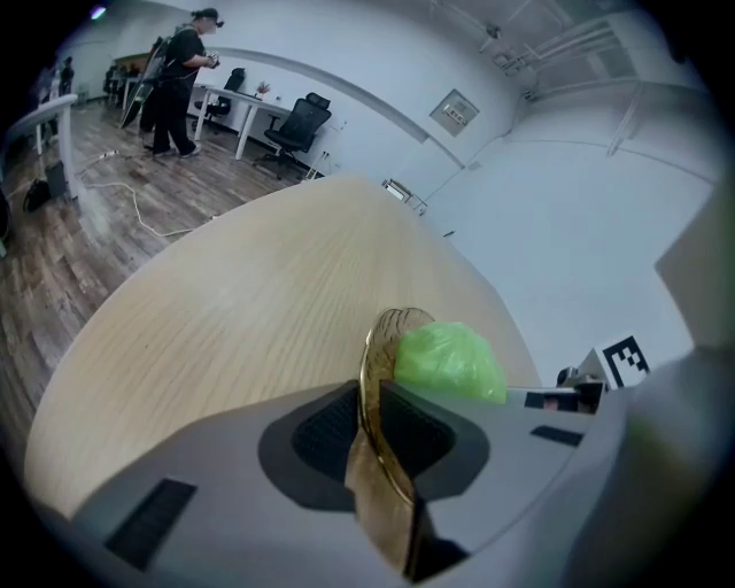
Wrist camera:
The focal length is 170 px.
dist the surface at column 223, row 407 to the surface at column 239, row 167 (m) ... 2.536
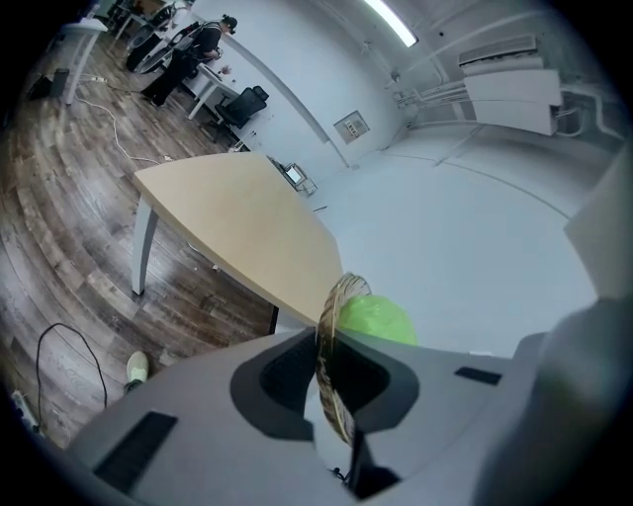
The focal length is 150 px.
dist the surface at column 375, row 146 to the surface at column 426, row 323 (m) ... 3.255
